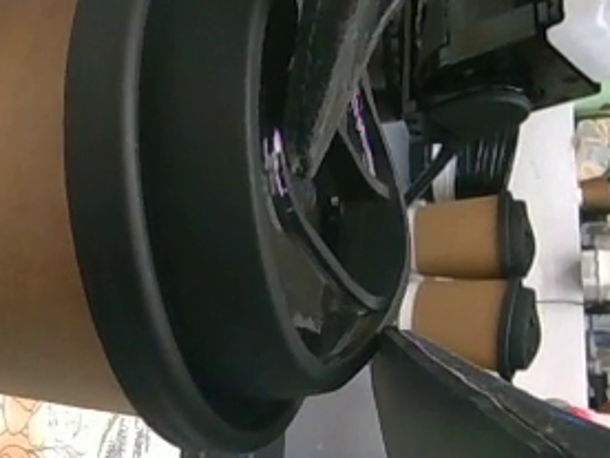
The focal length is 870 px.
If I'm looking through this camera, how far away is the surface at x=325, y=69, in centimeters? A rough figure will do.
In camera coordinates, the surface at x=325, y=69 has a depth of 12 centimeters.
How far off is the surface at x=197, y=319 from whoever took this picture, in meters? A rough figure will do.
Along the camera's viewing axis, the surface at x=197, y=319 is 0.11 meters out.
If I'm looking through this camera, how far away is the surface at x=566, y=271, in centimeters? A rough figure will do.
Measured from the camera, the surface at x=566, y=271 is 255 centimeters away.
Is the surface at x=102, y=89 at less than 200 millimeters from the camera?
yes
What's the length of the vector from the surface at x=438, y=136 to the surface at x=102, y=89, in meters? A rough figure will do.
The actual distance between the surface at x=438, y=136 and the surface at x=102, y=89 is close to 0.34 meters.
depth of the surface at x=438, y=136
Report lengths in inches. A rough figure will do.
In camera coordinates, the surface at x=438, y=136 has a depth of 17 inches.
